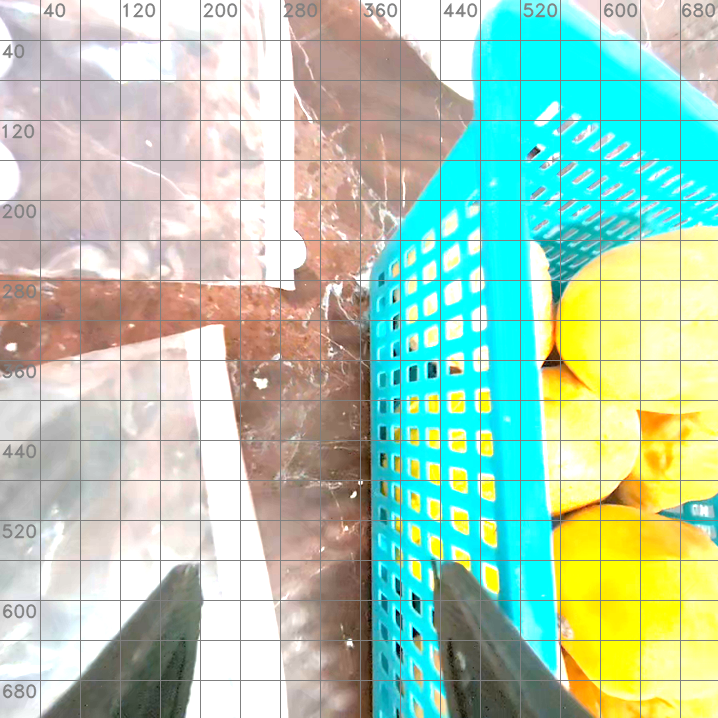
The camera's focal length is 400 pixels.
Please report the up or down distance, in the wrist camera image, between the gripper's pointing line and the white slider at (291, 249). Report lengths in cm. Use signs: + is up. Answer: 4.8
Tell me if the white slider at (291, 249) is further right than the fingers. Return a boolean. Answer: false
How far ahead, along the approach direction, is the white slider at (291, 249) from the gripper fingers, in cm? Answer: 11.3
